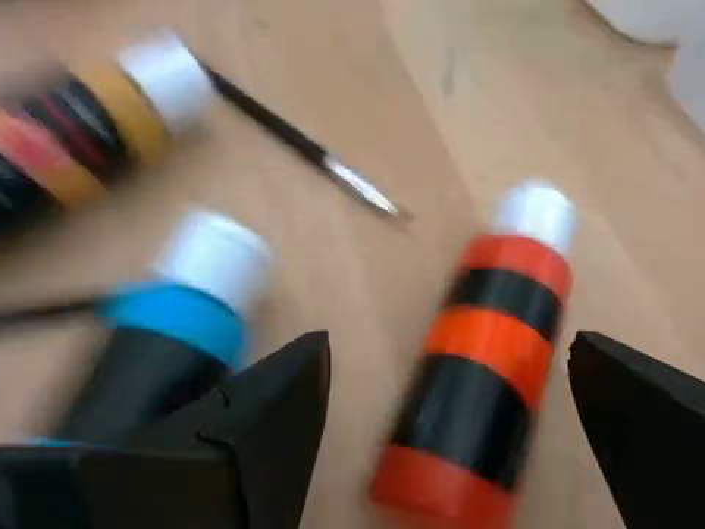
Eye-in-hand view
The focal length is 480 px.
**Question:** I wonder if the spot at column 644, row 227 is further away from the camera than the blue bottle located at column 181, row 318.
**Answer:** Yes.

**Question:** Distance from the red bottle located at column 481, row 366 to the blue bottle located at column 181, row 318? Give it in mm. A rough figure will do. Tell me briefly.
**Answer:** 69 millimetres or so.

**Question:** Along the viewing direction, how far away is the red bottle located at column 481, row 366? Give it in mm. A rough figure will do. Tell me briefly.
**Answer:** Estimated at 109 millimetres.

**Question:** How much distance separates the camera from the spot at column 119, row 285? Give it in mm. A rough figure will do. Tell me briefly.
**Answer:** Somewhere near 147 millimetres.

**Question:** Quick one: depth of the spot at column 575, row 366? Give it in mm. A rough figure will do. Tell me briefly.
**Answer:** I'd say 99 millimetres.

**Question:** In three-dimensional space, how far apart are the spot at column 657, row 260 and the spot at column 119, row 285? Give it in mm. A rough figure will do. Tell me briefly.
**Answer:** My estimate is 178 millimetres.

